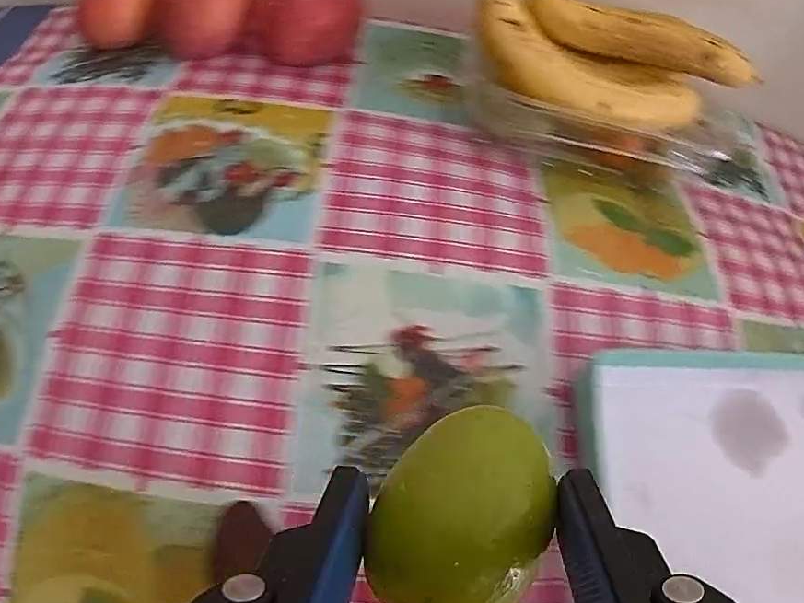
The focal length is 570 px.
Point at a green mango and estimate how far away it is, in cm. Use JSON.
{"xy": [460, 530], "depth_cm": 9.9}
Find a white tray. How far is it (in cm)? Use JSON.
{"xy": [767, 376], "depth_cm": 29.7}
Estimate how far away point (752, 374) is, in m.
0.294
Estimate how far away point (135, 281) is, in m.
0.249
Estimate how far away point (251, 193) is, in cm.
28.8
